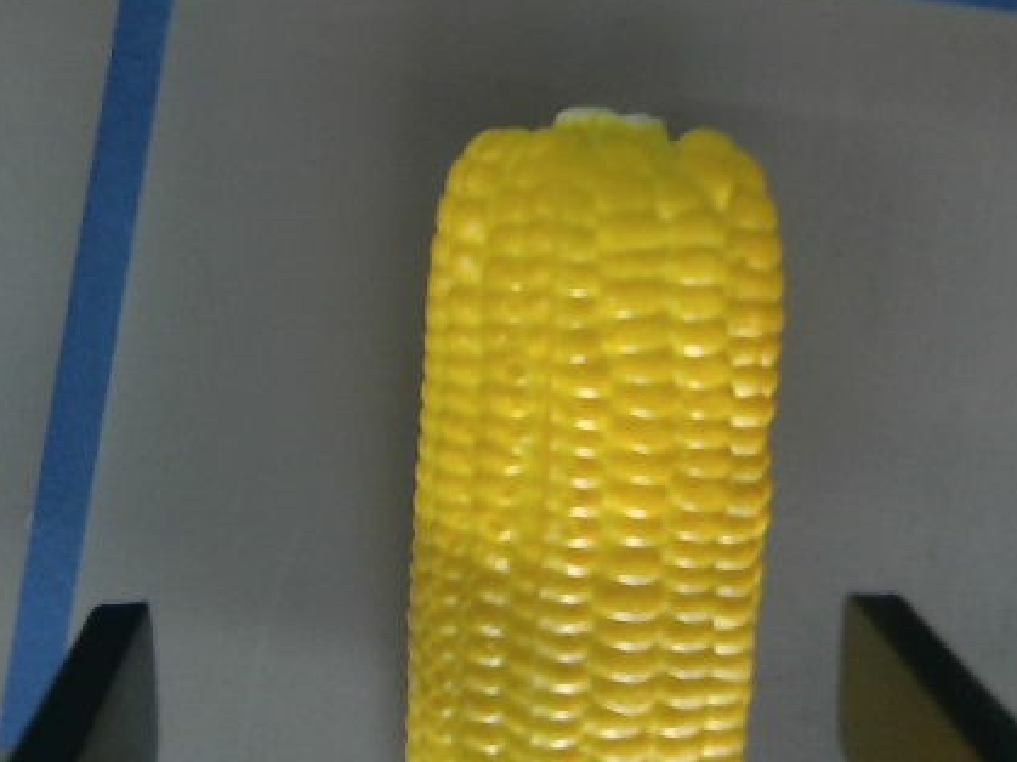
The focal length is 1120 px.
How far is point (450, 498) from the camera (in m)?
0.154
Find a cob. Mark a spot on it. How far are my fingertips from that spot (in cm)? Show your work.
Where the fingertips would meet: pixel (486, 625), depth ≈ 16.0 cm
Cob: pixel (600, 464), depth ≈ 14.3 cm
Forward = object depth - fingertip depth = 14.3 - 16.0 = -1.7 cm
Right of the fingertips ≈ 1.3 cm
Down from the fingertips ≈ -2.7 cm
Straight-line distance = sqrt(forward^2 + right^2 + down^2) = sqrt((-1.7)^2 + 1.3^2 + (-2.7)^2) = 3.4 cm
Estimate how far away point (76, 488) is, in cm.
19.7
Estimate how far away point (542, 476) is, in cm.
14.5
